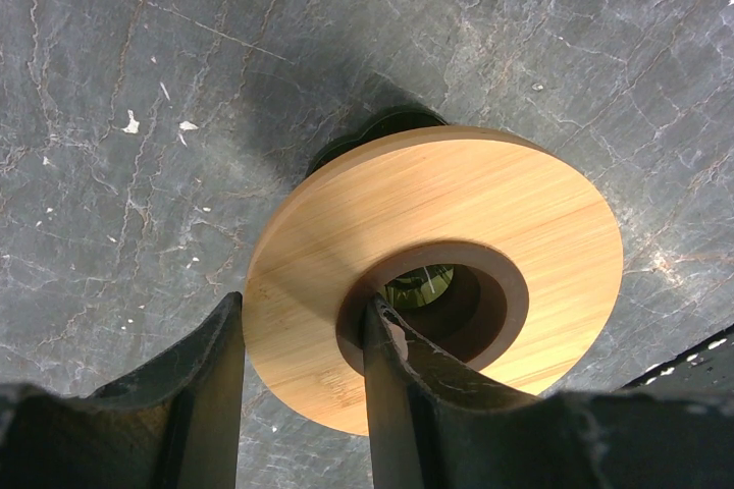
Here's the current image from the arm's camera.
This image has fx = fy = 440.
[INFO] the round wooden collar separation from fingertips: 0.06 m.
